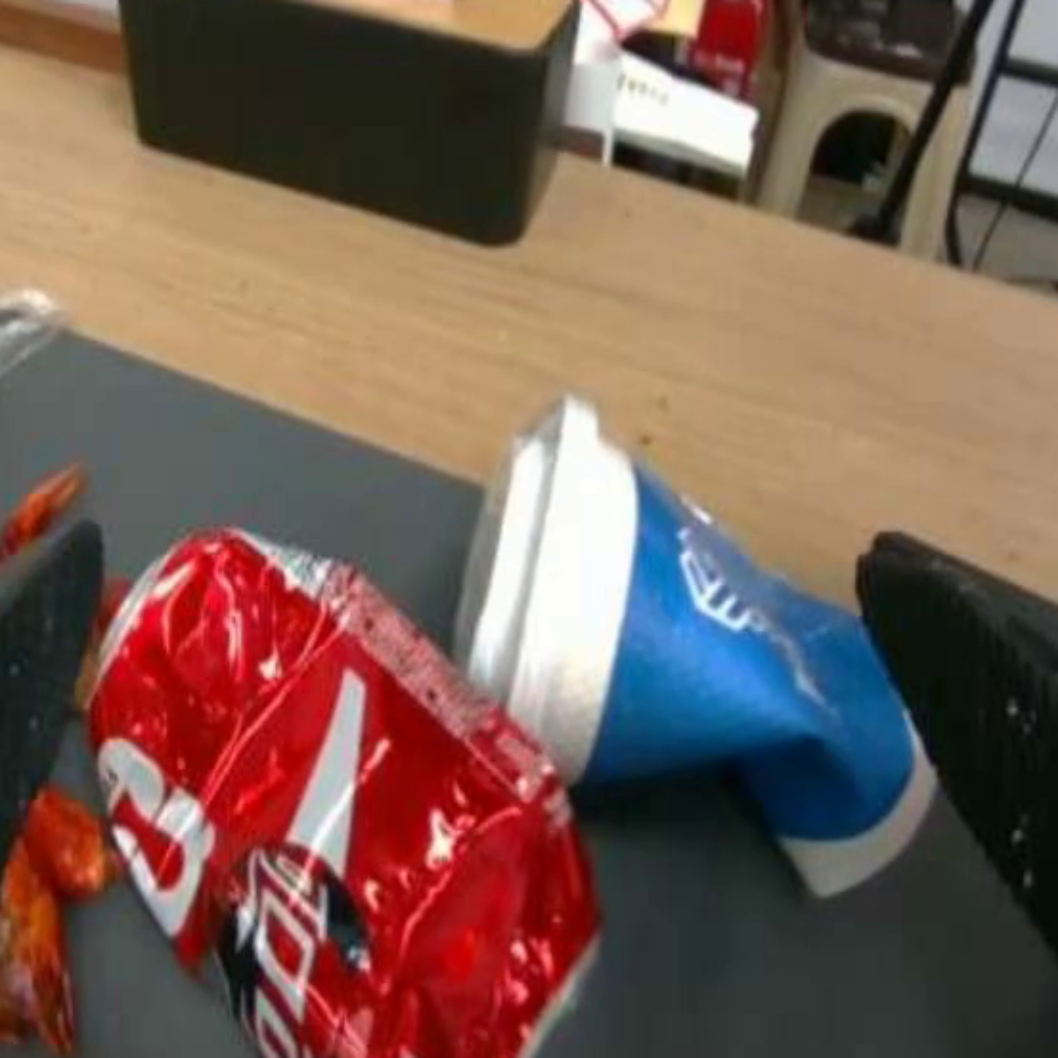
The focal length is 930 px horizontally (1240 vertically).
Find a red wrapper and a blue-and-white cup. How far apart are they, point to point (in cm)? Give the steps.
Red wrapper: pixel (341, 819), depth ≈ 21.7 cm
Blue-and-white cup: pixel (703, 664), depth ≈ 21.4 cm
Offset across the image ≈ 8.8 cm
Depth offset = 21.7 − 21.4 = 0.3 cm
Distance = √(offset across the image² + depth offset²) = √(8.8² + 0.3²) = 8.8 cm
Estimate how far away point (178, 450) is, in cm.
36.2
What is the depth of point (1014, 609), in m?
0.096
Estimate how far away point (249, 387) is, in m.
0.390
